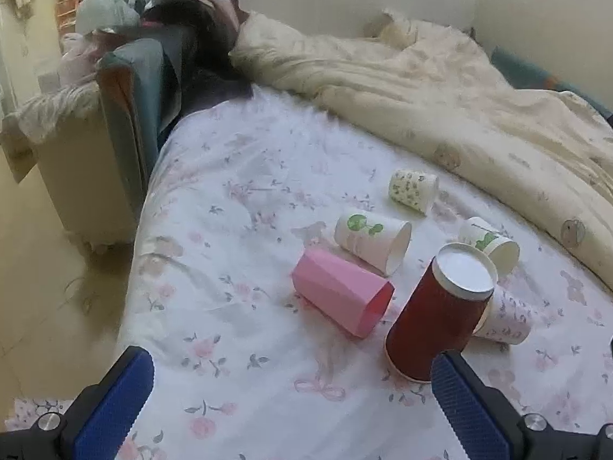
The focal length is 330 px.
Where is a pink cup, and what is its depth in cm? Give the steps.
Location: (341, 296)
Opposite edges: (326, 316), (353, 262)
Size in the image = √((353 - 326)² + (316 - 262)²) = 60 px
Real size ≈ 6.1 cm
Depth = focal length × real size / size in the image = 330 × 6.1 / 60 = 33.5 cm
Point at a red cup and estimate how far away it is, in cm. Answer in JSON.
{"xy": [437, 315], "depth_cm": 25.3}
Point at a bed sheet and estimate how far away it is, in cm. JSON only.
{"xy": [268, 450], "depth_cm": 23.8}
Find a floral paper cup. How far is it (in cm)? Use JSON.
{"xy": [507, 323], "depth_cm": 29.9}
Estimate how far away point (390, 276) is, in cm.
40.0
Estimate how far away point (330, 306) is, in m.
0.327
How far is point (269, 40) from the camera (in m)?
0.963
